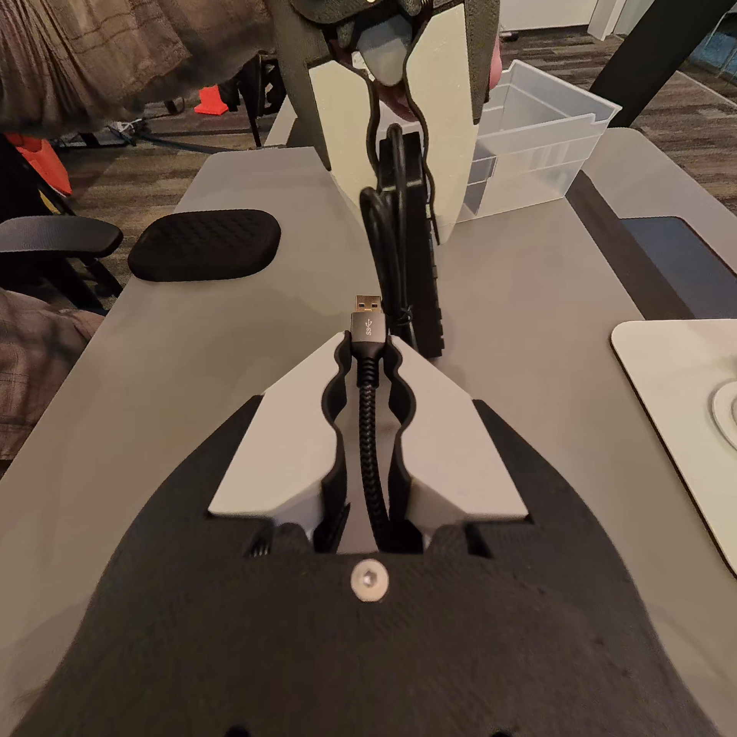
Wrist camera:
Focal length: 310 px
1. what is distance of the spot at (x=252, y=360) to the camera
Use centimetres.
30.6 cm
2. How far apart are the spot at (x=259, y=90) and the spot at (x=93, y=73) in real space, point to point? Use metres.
2.105 m
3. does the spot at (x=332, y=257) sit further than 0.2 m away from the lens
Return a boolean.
True
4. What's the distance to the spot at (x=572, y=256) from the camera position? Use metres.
0.363 m
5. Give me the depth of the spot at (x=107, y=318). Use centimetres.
35.1 cm
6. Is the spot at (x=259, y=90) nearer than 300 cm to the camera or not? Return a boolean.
True
